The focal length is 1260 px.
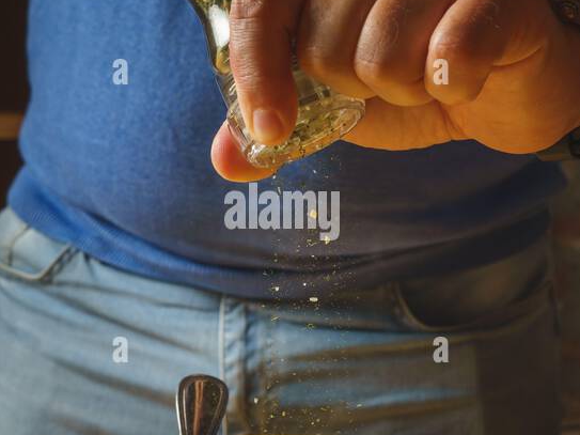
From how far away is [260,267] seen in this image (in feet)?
3.28

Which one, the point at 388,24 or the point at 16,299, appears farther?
the point at 16,299

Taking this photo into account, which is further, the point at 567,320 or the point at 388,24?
the point at 567,320

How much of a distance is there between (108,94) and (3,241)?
20 cm

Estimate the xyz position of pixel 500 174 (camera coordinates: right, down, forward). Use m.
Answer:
(0.17, -0.03, 1.02)

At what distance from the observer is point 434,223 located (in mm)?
1007

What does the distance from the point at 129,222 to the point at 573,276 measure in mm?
1512

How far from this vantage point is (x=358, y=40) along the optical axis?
0.59 meters

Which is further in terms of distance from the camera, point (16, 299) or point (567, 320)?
point (567, 320)

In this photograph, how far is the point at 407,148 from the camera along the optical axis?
77 centimetres

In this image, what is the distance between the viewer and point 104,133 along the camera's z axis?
1.02m

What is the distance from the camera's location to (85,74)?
1051mm

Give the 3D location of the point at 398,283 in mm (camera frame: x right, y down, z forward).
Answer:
(87, 53, 1006)

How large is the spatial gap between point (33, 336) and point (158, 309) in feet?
0.47

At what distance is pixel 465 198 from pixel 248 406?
0.24m

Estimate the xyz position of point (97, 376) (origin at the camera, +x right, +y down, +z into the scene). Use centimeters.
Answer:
(-16, 13, 106)

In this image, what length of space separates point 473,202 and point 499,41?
45cm

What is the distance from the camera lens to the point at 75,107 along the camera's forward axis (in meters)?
1.05

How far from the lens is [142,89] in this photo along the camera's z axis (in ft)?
3.30

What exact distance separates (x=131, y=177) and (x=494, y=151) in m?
0.29

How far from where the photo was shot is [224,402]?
0.68m

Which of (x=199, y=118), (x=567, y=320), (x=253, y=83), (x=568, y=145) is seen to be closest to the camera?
(x=253, y=83)

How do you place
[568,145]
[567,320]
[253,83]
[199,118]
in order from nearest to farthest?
[253,83], [568,145], [199,118], [567,320]
